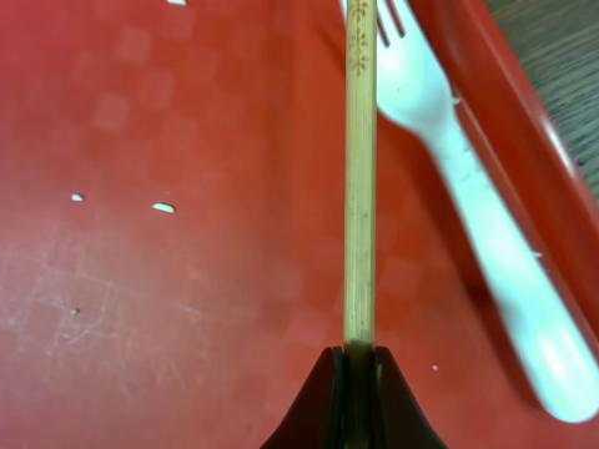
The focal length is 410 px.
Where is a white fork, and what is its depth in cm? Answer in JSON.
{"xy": [413, 91], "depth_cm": 13.3}
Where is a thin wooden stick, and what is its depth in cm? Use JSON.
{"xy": [361, 23], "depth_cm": 9.0}
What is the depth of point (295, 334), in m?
0.135
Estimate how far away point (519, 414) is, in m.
0.133
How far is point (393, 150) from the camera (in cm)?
13.6
